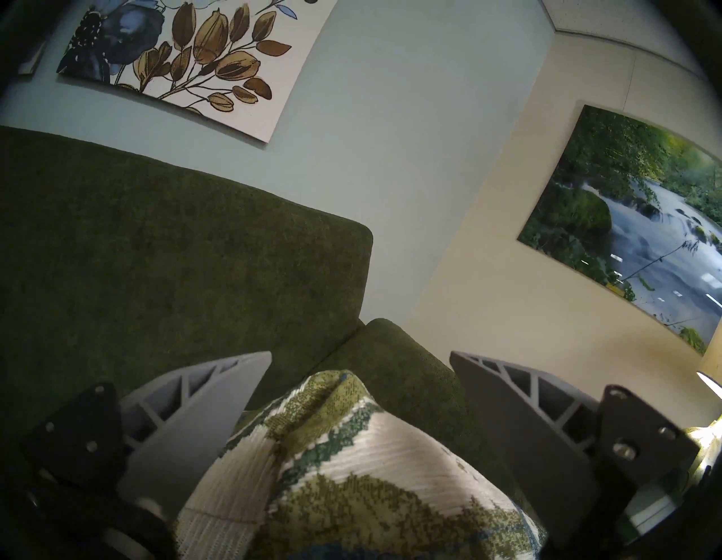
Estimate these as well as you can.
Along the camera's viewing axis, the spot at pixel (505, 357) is 1369 mm out.
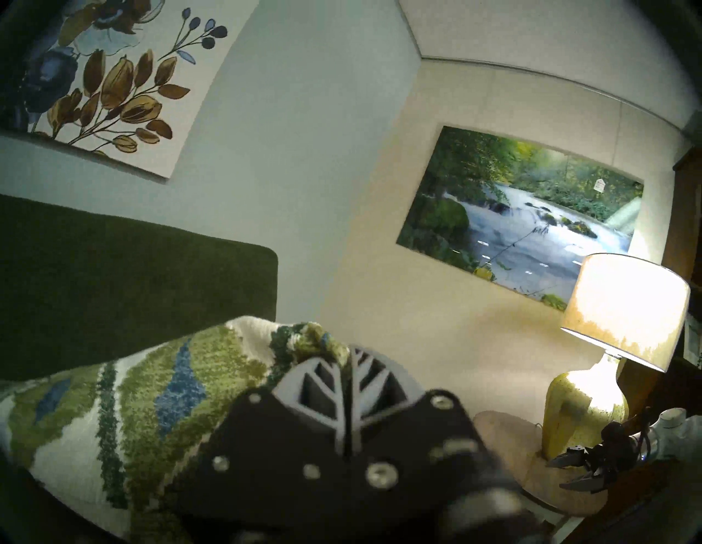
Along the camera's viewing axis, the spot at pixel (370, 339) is 1720 mm out.
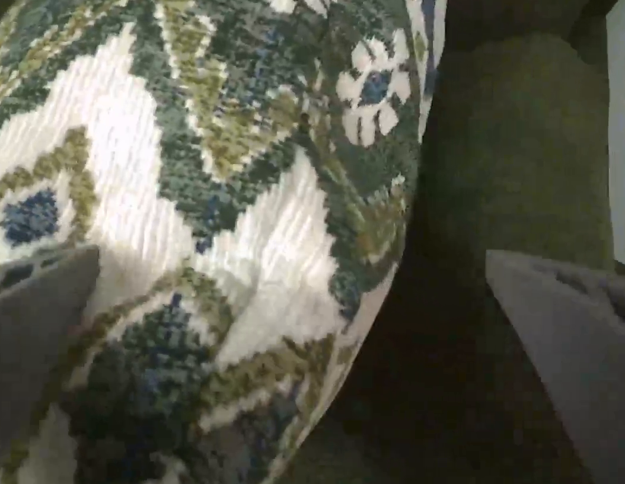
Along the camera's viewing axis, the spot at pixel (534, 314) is 92 mm out.
